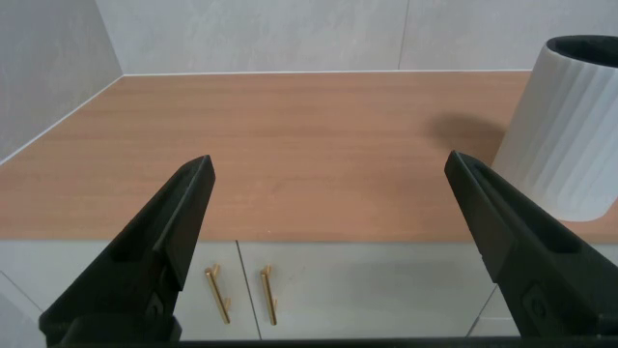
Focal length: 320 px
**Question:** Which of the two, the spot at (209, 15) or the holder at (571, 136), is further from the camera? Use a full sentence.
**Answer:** Of the two, the spot at (209, 15) and the holder at (571, 136), the farther is the spot at (209, 15).

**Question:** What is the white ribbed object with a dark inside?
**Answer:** A cup-like container

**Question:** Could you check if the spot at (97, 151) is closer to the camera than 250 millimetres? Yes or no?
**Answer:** no

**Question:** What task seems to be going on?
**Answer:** The open gripper is facing a wooden surface and white cabinet fronts, but the exact task isn't clear.

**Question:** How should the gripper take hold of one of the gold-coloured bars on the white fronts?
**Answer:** Grip it across its narrow width

